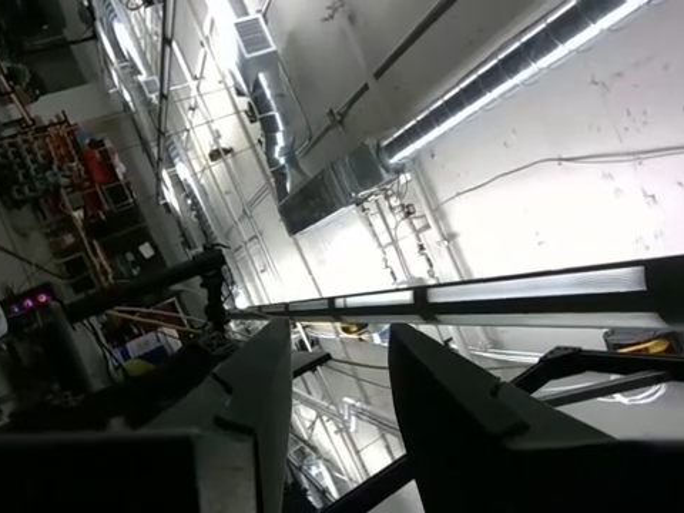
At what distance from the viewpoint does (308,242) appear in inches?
160.81

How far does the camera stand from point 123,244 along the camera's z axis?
4.411 m

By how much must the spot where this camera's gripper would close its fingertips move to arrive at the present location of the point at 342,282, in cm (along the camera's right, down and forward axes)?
(-0.4, 20.2, 377.6)

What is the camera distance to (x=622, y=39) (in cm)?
175.5

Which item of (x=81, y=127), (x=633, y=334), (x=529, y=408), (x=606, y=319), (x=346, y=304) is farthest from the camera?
(x=81, y=127)

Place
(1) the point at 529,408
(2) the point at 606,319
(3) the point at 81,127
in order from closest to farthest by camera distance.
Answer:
1. (1) the point at 529,408
2. (2) the point at 606,319
3. (3) the point at 81,127

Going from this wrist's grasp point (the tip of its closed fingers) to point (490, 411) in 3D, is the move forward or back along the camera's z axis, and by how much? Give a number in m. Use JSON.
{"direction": "back", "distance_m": 0.043}

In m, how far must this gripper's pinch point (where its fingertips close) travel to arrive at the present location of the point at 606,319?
1.522

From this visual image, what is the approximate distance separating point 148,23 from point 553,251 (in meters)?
4.196

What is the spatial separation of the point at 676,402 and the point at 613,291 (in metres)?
1.115

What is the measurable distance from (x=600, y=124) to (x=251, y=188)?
333.5 centimetres

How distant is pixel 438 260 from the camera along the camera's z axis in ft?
9.710

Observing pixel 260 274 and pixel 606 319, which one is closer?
pixel 606 319

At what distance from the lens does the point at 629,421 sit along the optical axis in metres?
2.274

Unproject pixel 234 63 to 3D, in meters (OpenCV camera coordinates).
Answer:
(-0.789, -1.408, 3.319)

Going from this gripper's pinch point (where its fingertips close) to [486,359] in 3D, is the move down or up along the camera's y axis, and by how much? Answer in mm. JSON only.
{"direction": "down", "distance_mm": 630}

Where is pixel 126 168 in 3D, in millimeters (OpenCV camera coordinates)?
(-2153, -873, 4437)

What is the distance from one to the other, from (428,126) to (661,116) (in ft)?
2.988

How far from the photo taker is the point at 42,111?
3.923 metres

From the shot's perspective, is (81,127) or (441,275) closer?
(441,275)

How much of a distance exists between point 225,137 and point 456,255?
2.825 m

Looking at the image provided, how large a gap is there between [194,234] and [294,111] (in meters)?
2.073

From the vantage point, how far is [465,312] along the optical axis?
1.917 meters

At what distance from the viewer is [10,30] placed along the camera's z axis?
3124 millimetres

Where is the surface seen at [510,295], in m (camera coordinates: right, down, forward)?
(0.594, 0.140, 1.686)

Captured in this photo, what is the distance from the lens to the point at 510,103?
2208mm

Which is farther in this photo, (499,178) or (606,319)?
(499,178)
